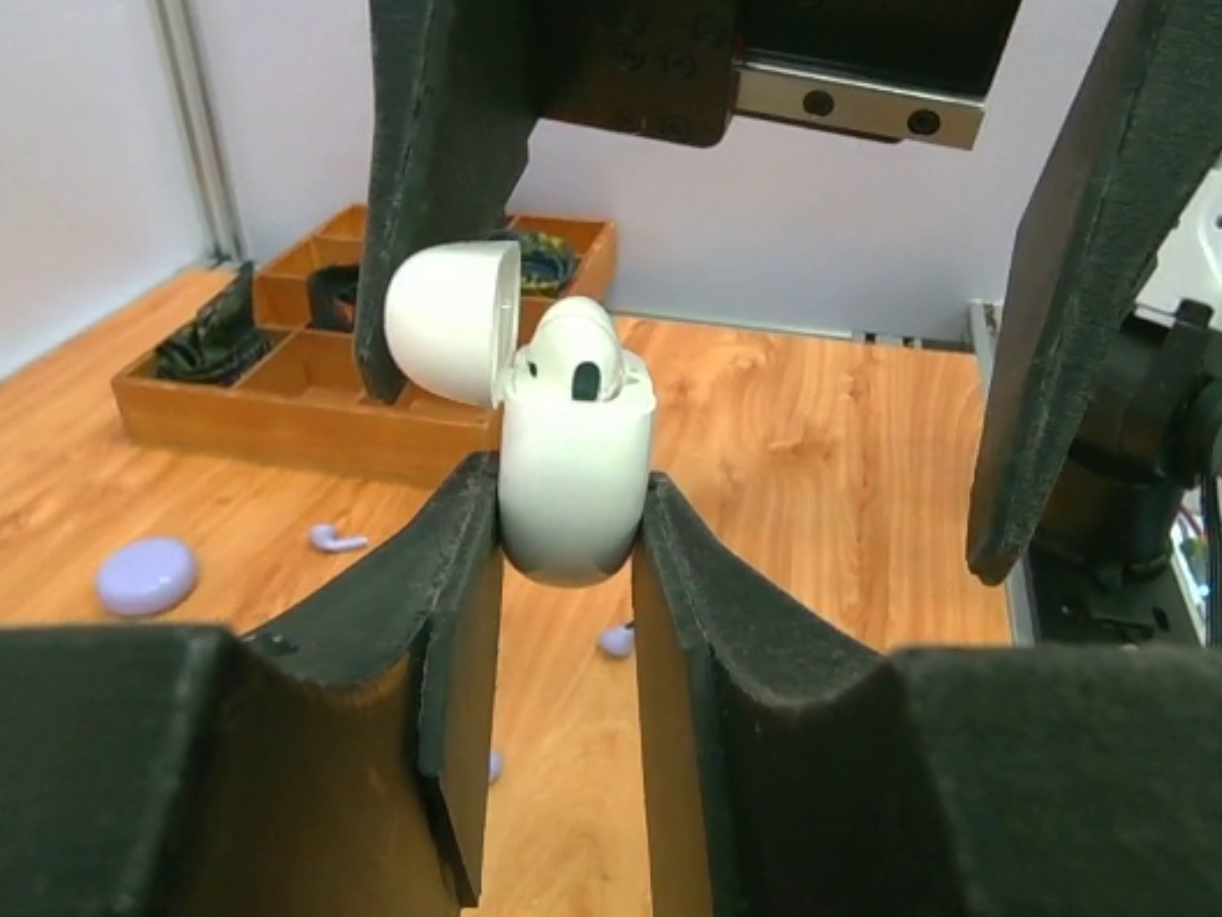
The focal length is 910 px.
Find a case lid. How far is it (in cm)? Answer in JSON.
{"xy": [452, 309], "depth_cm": 11.8}
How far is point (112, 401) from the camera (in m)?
0.657
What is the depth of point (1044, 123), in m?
0.680
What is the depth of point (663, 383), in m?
0.654
